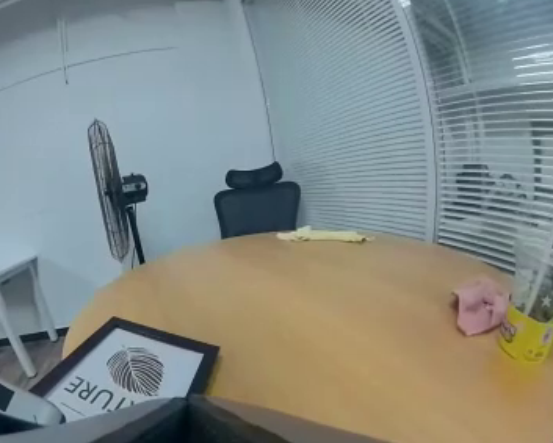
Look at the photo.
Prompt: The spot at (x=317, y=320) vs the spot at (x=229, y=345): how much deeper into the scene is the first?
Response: About 65 mm.

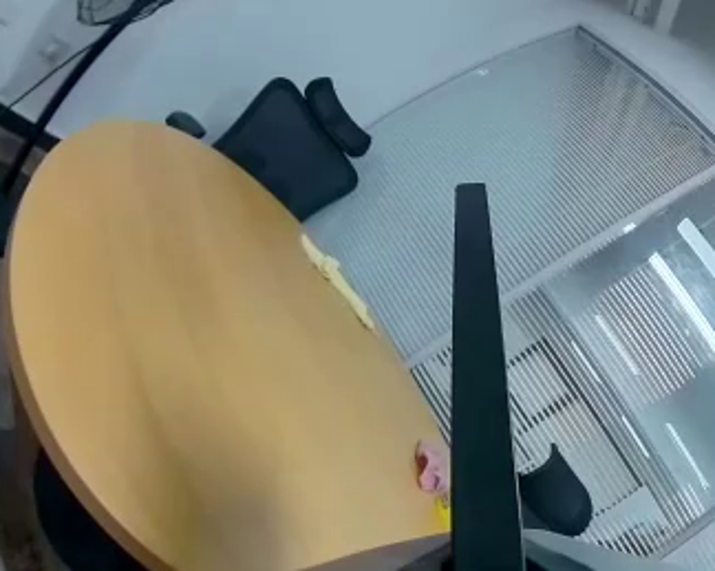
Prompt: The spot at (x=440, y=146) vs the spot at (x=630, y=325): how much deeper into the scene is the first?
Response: About 551 mm.

